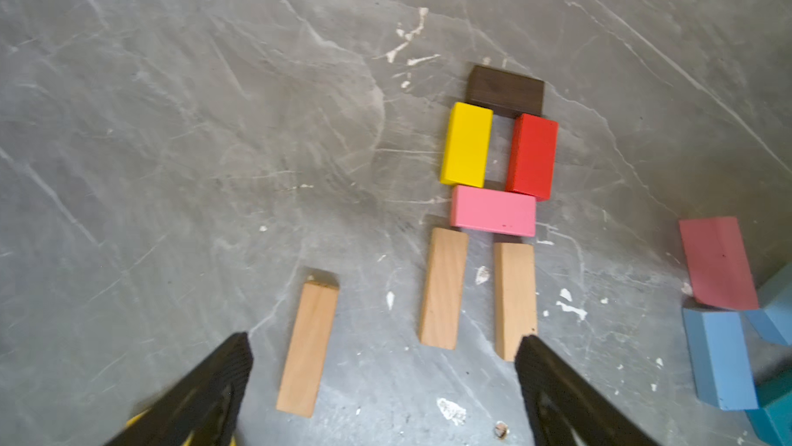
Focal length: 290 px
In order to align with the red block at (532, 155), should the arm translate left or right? From what I can see, right.
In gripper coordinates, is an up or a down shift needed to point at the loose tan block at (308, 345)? Move the gripper down.
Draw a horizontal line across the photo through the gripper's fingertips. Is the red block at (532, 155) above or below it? The red block at (532, 155) appears above the gripper's fingertips in the photo.
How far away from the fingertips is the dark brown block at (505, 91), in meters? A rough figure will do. About 0.21 m straight-line.
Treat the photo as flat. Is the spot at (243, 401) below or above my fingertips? The spot at (243, 401) appears below the fingertips in the photo.
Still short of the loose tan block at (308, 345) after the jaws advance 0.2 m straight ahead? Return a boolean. false
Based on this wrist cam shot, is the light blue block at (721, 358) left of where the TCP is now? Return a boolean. false
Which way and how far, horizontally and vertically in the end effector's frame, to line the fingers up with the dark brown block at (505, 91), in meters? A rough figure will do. Move 0.10 m right and 0.05 m up.
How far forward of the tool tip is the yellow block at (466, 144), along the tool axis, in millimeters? The yellow block at (466, 144) is 152 mm ahead.
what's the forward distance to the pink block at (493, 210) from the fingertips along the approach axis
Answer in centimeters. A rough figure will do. 12 cm.
